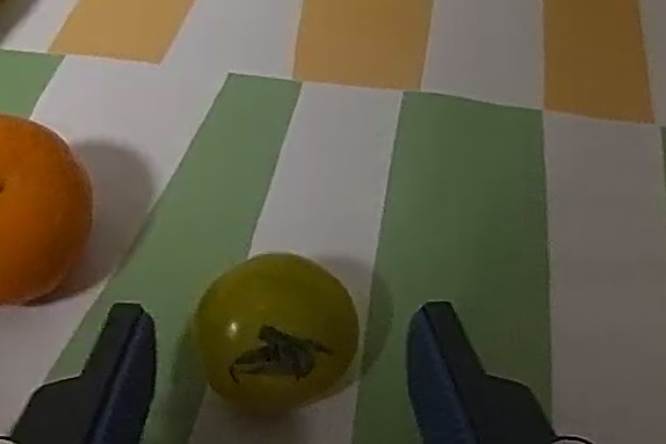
<question>Not the length, the width: how wide is the green tomato located at column 273, row 333, in cm? Format: JSON</question>
<answer>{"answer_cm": 3}</answer>
<question>How far is the green tomato located at column 273, row 333 from me, looking through this camera, in cm? Format: JSON</question>
<answer>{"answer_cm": 11}</answer>
